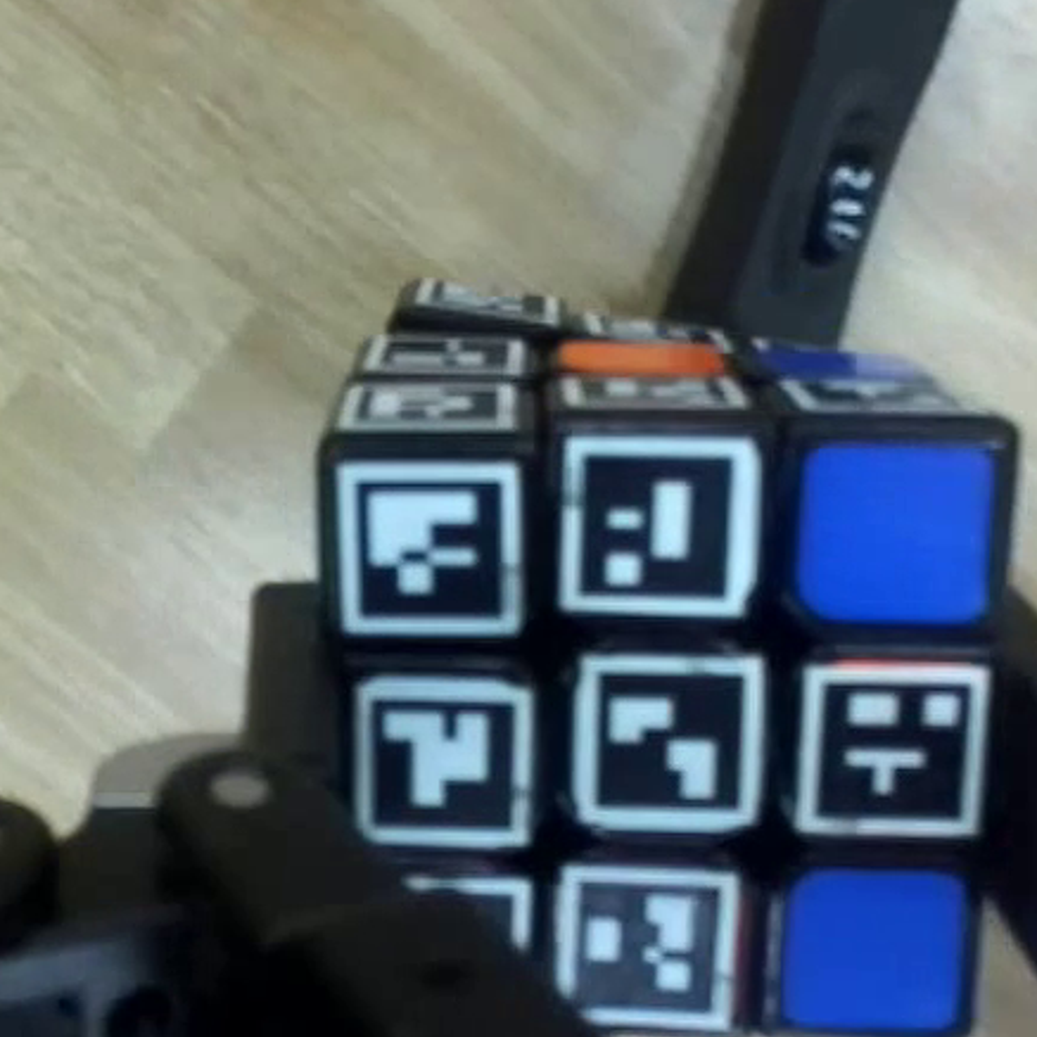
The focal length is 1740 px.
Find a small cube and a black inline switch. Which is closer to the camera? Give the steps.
Small cube: pixel (425, 463), depth ~ 13.8 cm
Black inline switch: pixel (857, 13), depth ~ 19.2 cm
Comparison: 13.8 < 19.2
Closer: small cube
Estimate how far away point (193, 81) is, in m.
0.213
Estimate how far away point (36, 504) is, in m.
0.230
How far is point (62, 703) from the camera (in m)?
0.238
